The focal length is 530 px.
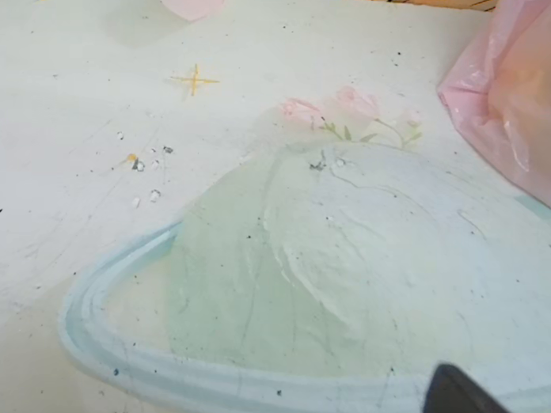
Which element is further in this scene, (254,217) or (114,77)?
(114,77)

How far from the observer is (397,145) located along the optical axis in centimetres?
32.6

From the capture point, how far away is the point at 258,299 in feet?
0.805

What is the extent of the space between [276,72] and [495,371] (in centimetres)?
19.2

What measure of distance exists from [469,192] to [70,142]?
21.6cm

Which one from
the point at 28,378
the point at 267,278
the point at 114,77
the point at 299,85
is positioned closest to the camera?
the point at 28,378

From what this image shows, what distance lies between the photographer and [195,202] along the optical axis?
0.271 m

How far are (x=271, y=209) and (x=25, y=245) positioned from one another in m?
0.120

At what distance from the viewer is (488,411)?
0.091m

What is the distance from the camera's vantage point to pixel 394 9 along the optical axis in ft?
1.388

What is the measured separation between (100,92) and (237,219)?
0.118 m

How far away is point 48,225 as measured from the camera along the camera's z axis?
0.247 metres

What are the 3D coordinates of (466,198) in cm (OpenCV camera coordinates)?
(9.5, -0.7, 30.9)

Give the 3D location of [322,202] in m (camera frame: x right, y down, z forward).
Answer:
(0.021, -0.004, 0.287)

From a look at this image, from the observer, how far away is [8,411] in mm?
196

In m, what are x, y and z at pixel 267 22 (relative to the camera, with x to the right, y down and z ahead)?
(-0.007, -0.128, 0.385)

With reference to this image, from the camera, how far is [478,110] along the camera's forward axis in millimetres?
352

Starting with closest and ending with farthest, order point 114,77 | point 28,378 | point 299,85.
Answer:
point 28,378, point 114,77, point 299,85

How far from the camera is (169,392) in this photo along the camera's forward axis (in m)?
0.214

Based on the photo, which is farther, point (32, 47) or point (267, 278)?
point (32, 47)

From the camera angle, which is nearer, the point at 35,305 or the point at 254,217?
the point at 35,305

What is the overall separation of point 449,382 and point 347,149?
0.735 feet

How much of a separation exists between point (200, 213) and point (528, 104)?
18.5 centimetres
